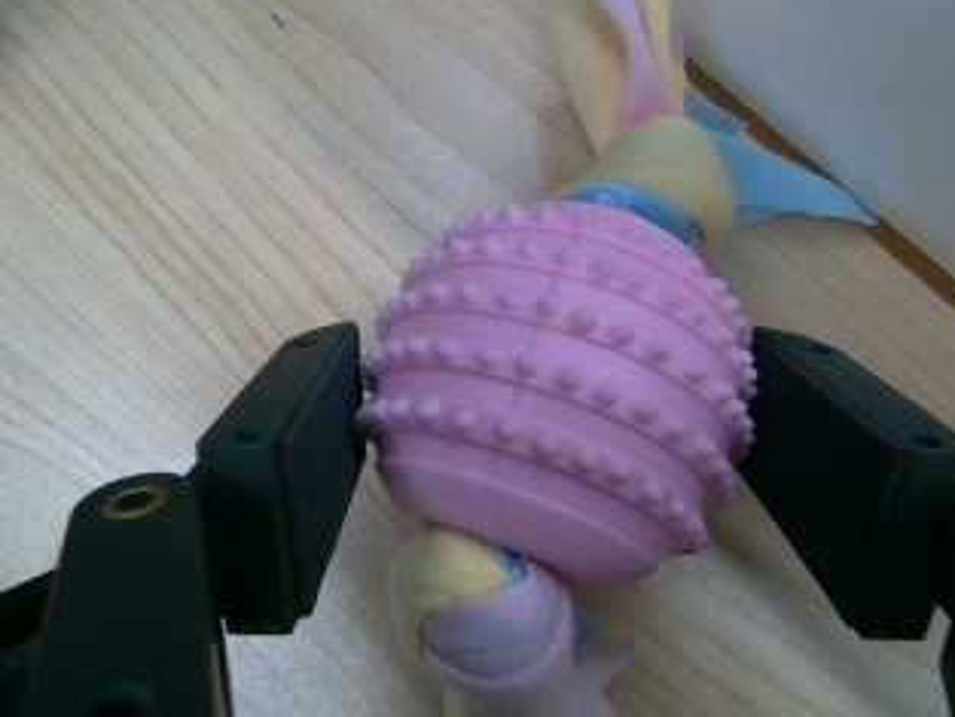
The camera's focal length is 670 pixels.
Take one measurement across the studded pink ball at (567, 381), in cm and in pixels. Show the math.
Actual size ≈ 4.0 cm
Edges: (501, 542), (635, 217)
Size in pixels = √((635 - 501)² + (542 - 217)²) = 352 px
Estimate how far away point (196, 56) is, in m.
0.15
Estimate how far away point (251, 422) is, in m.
0.07
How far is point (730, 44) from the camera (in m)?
0.13
